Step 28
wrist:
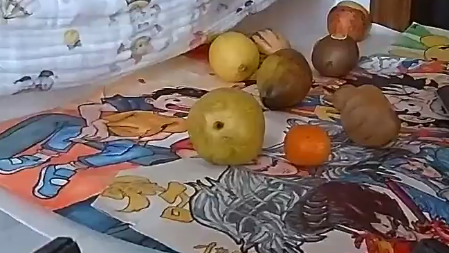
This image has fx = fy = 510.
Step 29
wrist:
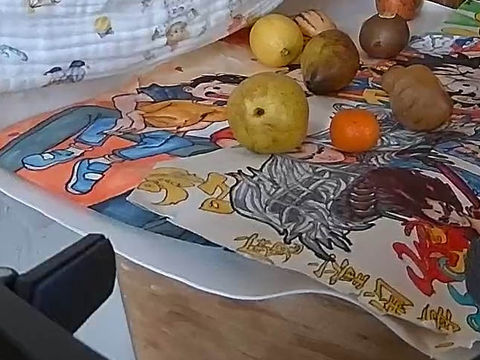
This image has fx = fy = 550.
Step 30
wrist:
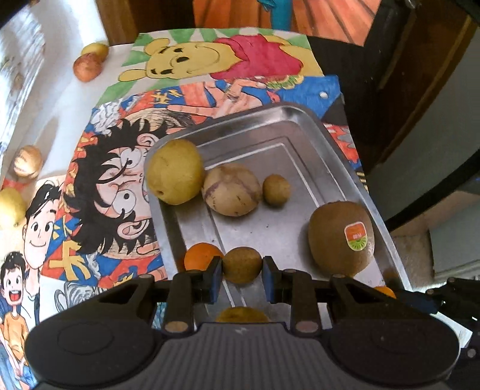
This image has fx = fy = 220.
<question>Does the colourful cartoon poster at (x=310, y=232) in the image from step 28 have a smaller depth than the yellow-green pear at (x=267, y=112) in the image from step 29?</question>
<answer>Yep.</answer>
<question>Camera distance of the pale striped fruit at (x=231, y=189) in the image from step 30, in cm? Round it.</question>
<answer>18 cm.</answer>
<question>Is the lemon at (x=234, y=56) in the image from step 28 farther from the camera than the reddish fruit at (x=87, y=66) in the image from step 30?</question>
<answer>Yep.</answer>
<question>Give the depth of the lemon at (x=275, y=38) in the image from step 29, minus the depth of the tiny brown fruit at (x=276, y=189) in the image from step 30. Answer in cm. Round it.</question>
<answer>35 cm.</answer>
